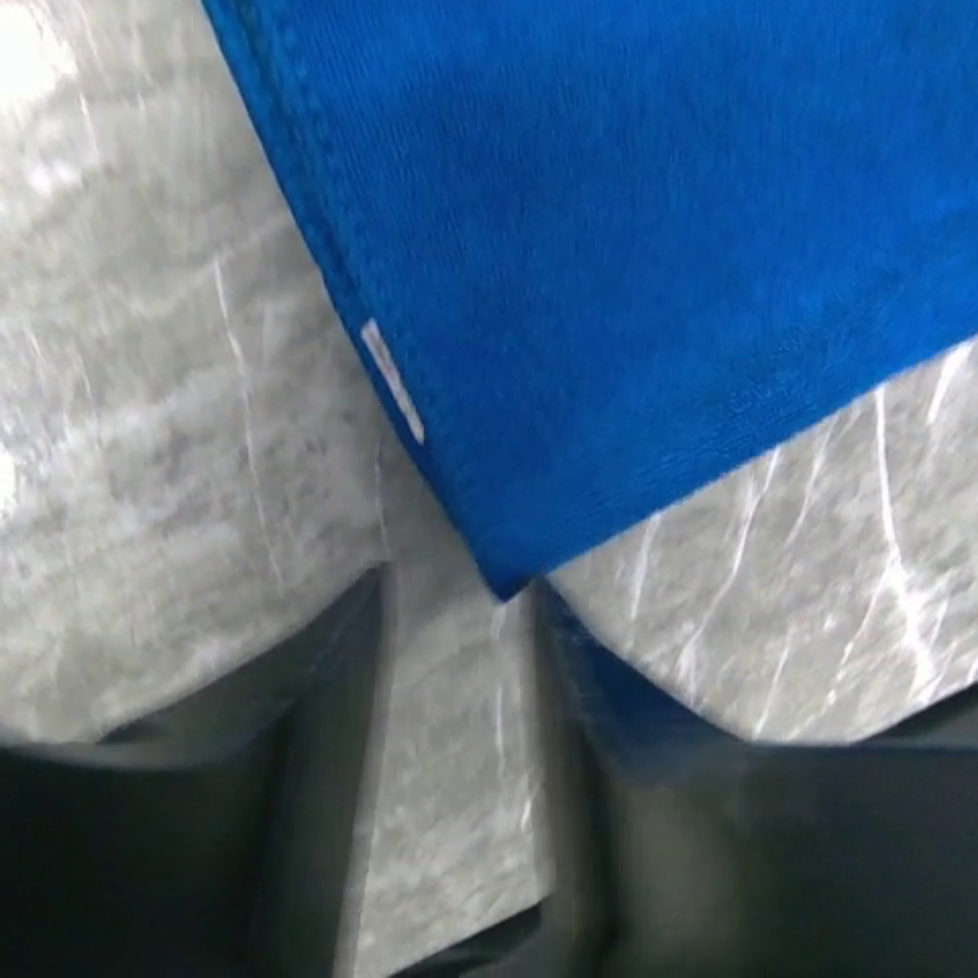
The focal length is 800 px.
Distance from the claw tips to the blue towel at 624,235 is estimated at 3.0 inches.
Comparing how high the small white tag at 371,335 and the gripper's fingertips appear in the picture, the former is higher.
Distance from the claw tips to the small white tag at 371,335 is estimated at 2.0 inches.
